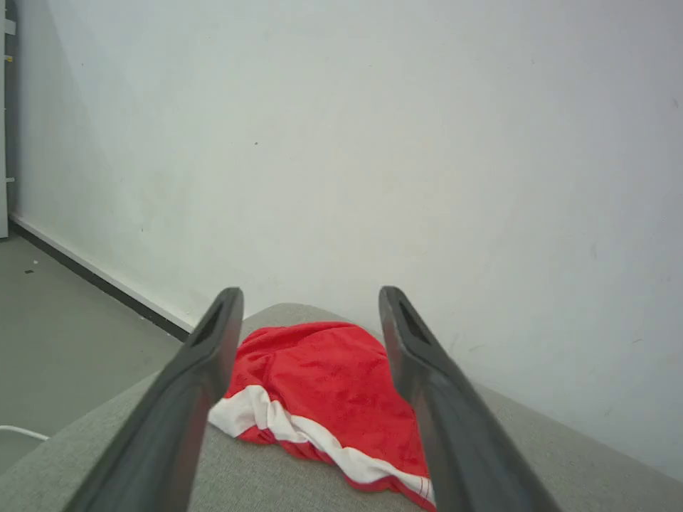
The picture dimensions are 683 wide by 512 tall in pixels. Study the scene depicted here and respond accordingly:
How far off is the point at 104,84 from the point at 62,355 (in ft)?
2.317

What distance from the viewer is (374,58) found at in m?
0.598

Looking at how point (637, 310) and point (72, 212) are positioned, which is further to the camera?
point (72, 212)

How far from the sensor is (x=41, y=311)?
0.929 meters

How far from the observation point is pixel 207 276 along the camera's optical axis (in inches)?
34.84

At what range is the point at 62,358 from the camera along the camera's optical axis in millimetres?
807

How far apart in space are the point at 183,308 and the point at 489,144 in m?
0.841

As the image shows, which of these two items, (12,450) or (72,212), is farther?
(72,212)

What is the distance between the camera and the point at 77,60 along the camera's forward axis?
892mm

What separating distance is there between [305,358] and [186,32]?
766 millimetres

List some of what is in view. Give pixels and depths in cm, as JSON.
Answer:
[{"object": "garment", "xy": [325, 394], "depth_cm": 34.1}]

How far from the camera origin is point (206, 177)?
80.6 cm

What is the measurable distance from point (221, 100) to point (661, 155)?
2.530ft

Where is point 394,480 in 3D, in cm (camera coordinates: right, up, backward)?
(4.3, -18.7, -29.5)

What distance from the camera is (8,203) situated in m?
1.198

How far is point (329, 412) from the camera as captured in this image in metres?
0.334

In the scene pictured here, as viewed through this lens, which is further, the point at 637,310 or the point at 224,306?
the point at 637,310

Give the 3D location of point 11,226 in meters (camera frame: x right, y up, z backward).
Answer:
(-1.249, 0.110, -1.222)
